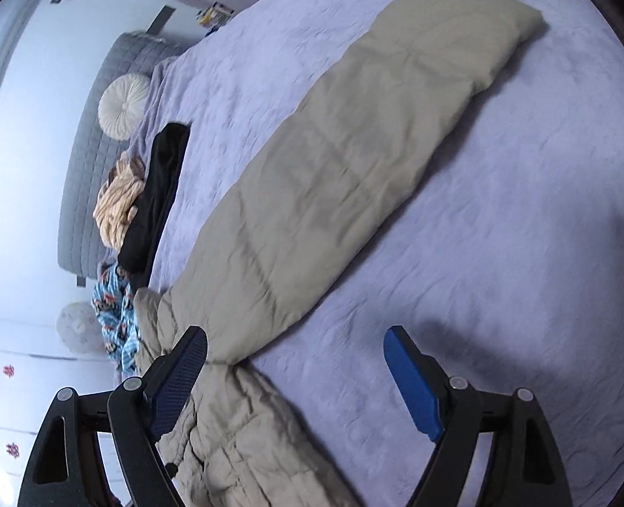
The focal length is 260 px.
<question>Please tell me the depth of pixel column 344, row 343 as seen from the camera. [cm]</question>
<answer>15.9 cm</answer>
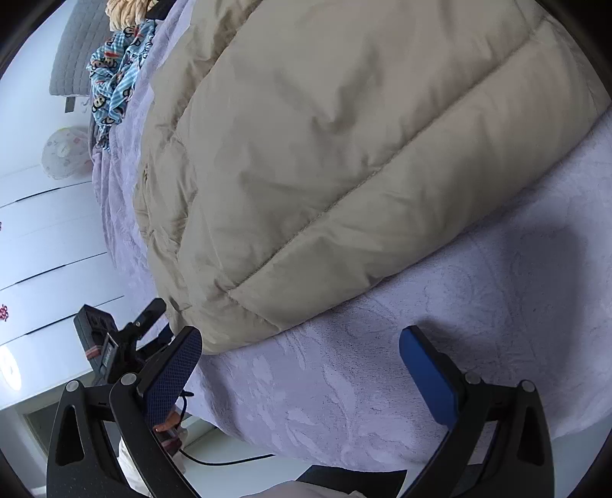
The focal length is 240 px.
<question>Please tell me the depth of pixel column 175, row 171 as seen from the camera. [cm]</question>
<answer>15.1 cm</answer>
